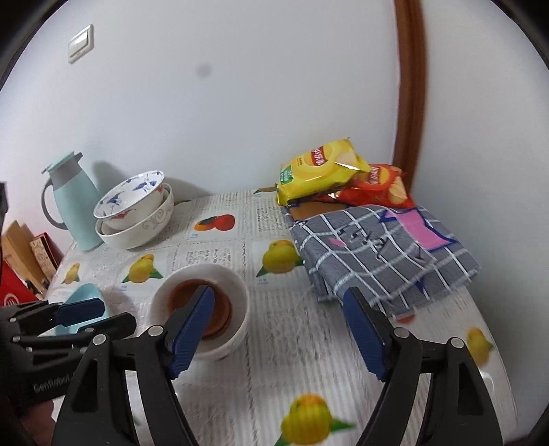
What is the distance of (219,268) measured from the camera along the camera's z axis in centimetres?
24.7

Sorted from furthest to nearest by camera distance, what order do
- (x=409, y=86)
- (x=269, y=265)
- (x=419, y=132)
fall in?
(x=419, y=132)
(x=409, y=86)
(x=269, y=265)

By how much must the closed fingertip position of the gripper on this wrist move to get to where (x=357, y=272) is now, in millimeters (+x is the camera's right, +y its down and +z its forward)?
(90, 8, 101)

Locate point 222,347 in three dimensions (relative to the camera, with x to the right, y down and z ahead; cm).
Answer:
(-5.2, 10.5, 17.0)

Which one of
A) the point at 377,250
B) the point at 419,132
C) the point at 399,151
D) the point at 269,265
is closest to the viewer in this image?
the point at 377,250

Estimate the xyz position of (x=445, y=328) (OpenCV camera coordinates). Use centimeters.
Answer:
(22.4, 12.7, 19.8)

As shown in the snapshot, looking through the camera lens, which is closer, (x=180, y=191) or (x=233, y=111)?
(x=233, y=111)

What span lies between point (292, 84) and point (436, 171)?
1.297ft

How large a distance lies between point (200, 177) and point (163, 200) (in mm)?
119

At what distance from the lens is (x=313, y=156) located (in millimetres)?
389

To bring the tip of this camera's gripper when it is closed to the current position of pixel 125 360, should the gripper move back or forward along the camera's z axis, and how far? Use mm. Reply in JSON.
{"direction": "back", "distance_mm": 70}

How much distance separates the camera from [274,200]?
0.455 m

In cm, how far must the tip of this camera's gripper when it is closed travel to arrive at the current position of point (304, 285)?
16.4

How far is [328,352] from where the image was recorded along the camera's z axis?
0.690 feet

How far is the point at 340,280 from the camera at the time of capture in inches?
8.67

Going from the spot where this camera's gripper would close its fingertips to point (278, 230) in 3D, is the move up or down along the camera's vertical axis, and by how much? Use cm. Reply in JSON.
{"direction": "up", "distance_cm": 4.2}

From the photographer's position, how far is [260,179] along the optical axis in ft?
1.653

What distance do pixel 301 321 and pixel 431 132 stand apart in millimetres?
516

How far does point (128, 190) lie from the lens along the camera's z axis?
40.8 cm

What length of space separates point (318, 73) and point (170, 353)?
51.1 centimetres

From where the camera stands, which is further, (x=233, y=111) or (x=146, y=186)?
(x=146, y=186)

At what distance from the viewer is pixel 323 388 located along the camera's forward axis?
0.179 meters

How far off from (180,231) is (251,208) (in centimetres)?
15.3

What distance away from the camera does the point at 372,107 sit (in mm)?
421

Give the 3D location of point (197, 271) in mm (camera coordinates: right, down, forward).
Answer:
(-102, 48, 250)

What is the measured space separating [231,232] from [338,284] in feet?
0.748

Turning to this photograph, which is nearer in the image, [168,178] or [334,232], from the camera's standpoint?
[334,232]
